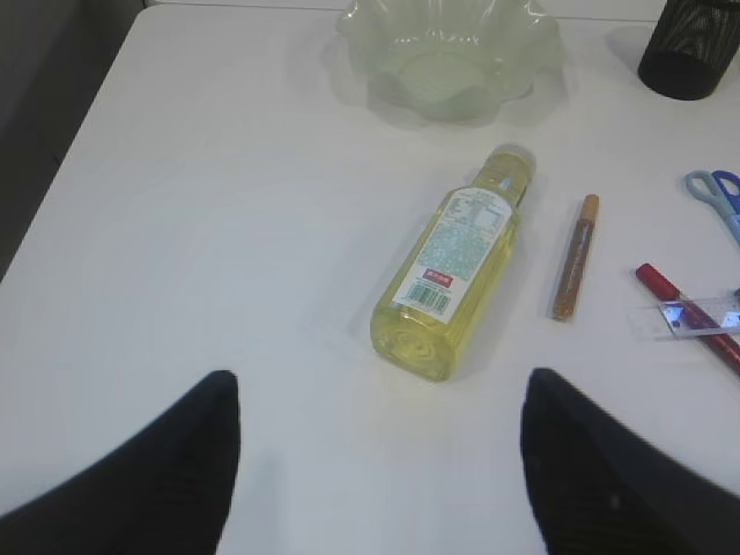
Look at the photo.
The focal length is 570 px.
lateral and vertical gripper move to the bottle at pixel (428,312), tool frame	right 3.1 centimeters / down 8.1 centimeters
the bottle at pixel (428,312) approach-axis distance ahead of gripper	20.9 centimeters
